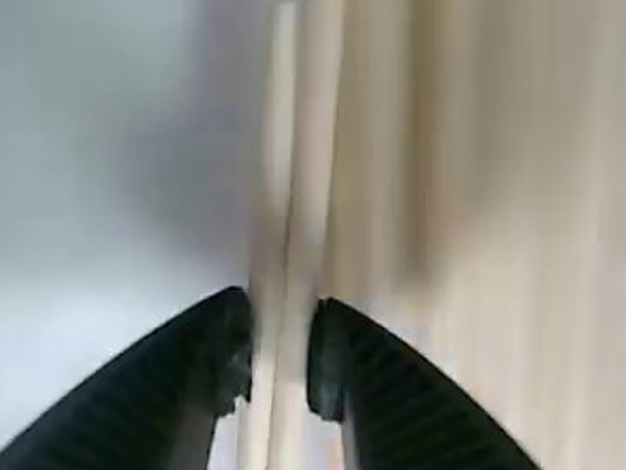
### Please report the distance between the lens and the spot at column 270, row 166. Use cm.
13.3

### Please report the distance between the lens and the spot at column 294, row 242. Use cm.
13.4

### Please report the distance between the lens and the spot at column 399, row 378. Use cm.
11.2

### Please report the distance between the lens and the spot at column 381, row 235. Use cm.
13.8

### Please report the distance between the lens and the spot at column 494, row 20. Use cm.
12.7

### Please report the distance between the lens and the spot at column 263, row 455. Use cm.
14.7

